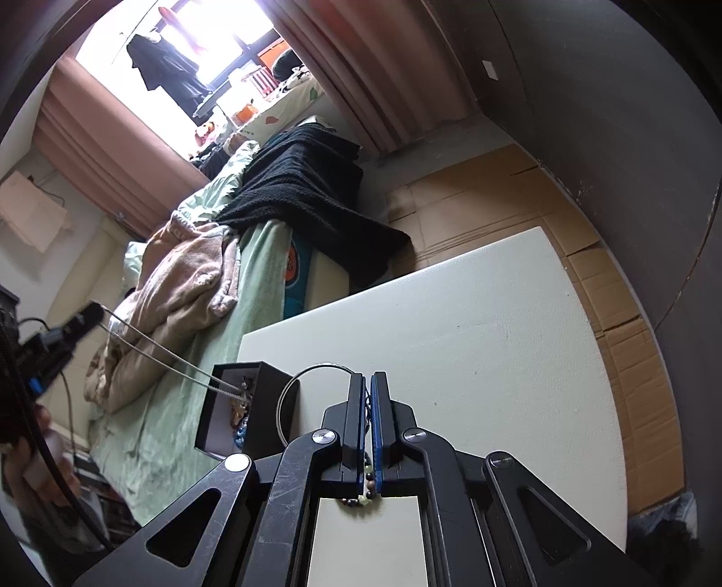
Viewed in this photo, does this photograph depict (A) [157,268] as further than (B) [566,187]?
No

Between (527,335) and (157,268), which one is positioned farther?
(157,268)

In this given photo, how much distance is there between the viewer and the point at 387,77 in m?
1.008

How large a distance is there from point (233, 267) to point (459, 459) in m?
0.606

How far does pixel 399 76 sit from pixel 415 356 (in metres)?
1.401

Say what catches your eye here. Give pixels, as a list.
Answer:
- mixed bead bracelet (369, 485)

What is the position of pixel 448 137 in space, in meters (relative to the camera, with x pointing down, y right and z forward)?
(-0.912, 0.440, 1.216)

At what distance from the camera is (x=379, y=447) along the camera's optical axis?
0.076 meters

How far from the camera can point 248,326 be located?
0.456 m

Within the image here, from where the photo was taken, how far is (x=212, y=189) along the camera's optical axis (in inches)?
40.64

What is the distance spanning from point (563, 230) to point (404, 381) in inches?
29.61

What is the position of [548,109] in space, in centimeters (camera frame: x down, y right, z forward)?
(-58.6, 53.4, 51.5)

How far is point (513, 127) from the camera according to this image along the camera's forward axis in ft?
2.828

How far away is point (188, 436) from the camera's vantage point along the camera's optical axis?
0.369 metres

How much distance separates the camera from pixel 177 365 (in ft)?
1.698

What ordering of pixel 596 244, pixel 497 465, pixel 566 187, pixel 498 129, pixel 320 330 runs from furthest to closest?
1. pixel 498 129
2. pixel 566 187
3. pixel 596 244
4. pixel 320 330
5. pixel 497 465

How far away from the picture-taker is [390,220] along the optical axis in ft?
3.609

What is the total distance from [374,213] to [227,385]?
3.407ft
